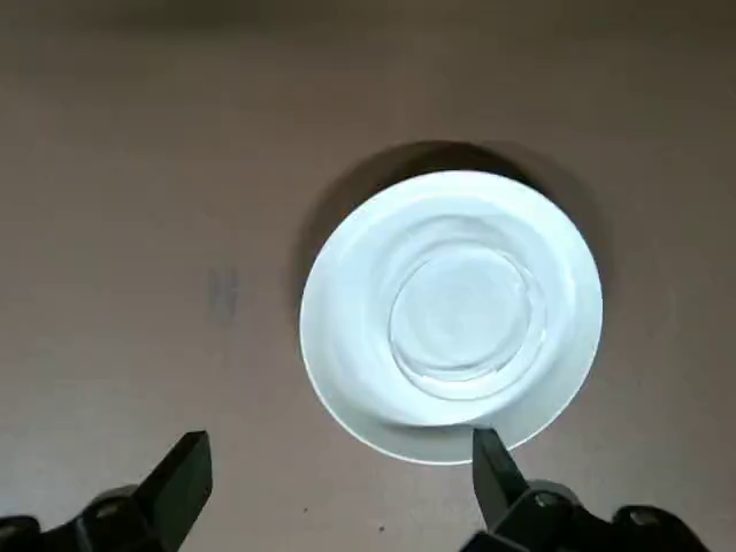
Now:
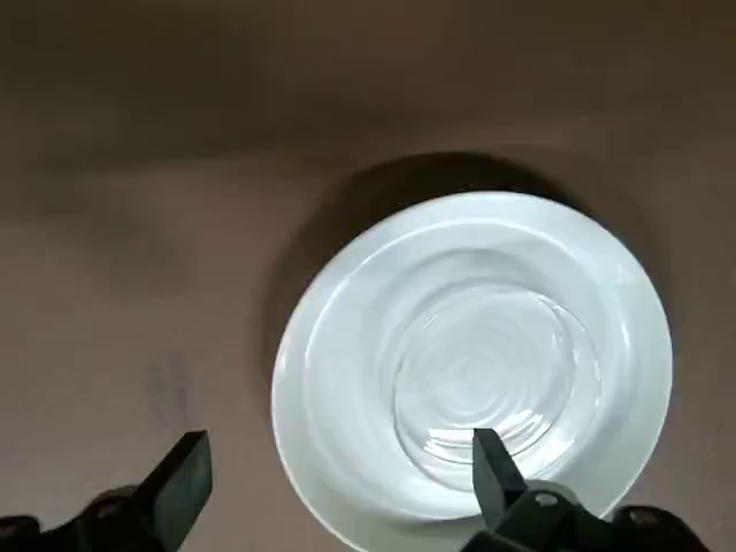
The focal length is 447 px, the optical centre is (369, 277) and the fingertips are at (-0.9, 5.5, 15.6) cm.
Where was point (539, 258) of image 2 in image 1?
[509, 227]
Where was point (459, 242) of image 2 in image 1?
[449, 209]
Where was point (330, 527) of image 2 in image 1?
[339, 420]
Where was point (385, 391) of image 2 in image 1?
[384, 318]
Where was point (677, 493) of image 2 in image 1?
[599, 416]
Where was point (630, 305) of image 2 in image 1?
[576, 269]
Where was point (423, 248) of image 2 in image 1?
[421, 211]
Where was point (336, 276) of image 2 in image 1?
[355, 226]
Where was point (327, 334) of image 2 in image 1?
[345, 268]
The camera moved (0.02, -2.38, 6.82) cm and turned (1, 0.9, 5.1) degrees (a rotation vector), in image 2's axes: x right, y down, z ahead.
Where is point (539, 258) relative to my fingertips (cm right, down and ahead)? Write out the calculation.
Match in image 1: (509, 227)
Lens distortion: small
With the camera's turn undone = (509, 227) rotated by (-1, -0.9, -5.1) degrees = (496, 223)
Shift in x = 496 - 539 = -43 px
Pixels from centre = 496 - 369 = 127 px
Depth = (focal length · move right - pixels from centre · move ahead) / shift = (447 · 0.02 - 127 · 6.82) / (-43) = (8.94 - 866.14) / (-43) = -857.2 / (-43) = 19.9 cm
Right of the camera = (x - centre x) · depth / focal length = (539 - 369) · 19.9 / 447 = 7.6 cm
Down from the camera = (y - centre y) · depth / focal length = (258 - 277) · 19.9 / 447 = -0.8 cm
Offset = (right, down, depth) - fingertips = (7.6, -0.8, 19.9) - (-0.9, 5.5, 15.6) = (8.5, -6.3, 4.3) cm
Between the fingers? no
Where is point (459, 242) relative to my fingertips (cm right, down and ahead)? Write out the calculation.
Match in image 1: (449, 209)
Lens distortion: small
With the camera's turn undone = (449, 209) rotated by (-1, -0.9, -5.1) degrees = (436, 211)
Shift in y = 211 - 242 = -31 px
Pixels from centre = 211 - 277 = -66 px
Depth = (focal length · move down - pixels from centre · move ahead) / shift = (447 · (-2.38) - (-66) · 6.82) / (-31) = (-1063.86 - (-450.12)) / (-31) = -613.74 / (-31) = 19.8 cm
Right of the camera = (x - centre x) · depth / focal length = (459 - 369) · 19.8 / 447 = 4.0 cm
Down from the camera = (y - centre y) · depth / focal length = (242 - 277) · 19.8 / 447 = -1.6 cm
Offset = (right, down, depth) - fingertips = (4.0, -1.6, 19.8) - (-0.9, 5.5, 15.6) = (4.9, -7.1, 4.2) cm
Between the fingers? no
